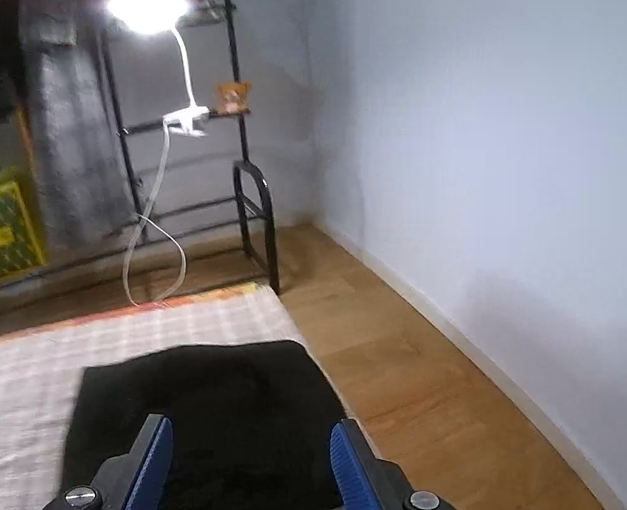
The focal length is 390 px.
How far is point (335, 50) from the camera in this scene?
1232 mm

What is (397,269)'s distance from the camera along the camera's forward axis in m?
1.233

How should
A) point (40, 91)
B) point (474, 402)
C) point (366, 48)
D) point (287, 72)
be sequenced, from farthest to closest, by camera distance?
point (287, 72) → point (366, 48) → point (474, 402) → point (40, 91)

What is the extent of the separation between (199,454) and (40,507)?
6.85 inches

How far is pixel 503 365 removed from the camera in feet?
2.790

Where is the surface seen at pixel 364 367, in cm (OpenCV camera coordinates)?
(13.0, 27.0, 92.5)

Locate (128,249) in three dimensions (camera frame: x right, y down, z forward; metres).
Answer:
(-0.546, -0.030, 1.077)

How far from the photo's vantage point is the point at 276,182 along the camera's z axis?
158.8cm

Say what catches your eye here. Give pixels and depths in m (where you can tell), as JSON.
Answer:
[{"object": "wooden floor", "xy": [421, 389], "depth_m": 0.855}, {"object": "clip lamp", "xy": [144, 5], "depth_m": 0.661}, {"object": "black clothes rack", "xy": [121, 106]}, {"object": "white wall", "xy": [559, 169], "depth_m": 0.628}]

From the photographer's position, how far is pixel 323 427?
12.41 inches

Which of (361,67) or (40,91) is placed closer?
(40,91)

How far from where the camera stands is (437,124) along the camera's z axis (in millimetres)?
922

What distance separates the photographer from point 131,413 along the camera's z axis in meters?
0.325

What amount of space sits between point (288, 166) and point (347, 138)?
0.348 metres

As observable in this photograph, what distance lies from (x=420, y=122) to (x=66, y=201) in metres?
0.892

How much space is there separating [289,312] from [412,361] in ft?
1.259

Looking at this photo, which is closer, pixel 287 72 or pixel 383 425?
pixel 383 425

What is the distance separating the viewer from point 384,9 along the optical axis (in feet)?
3.087
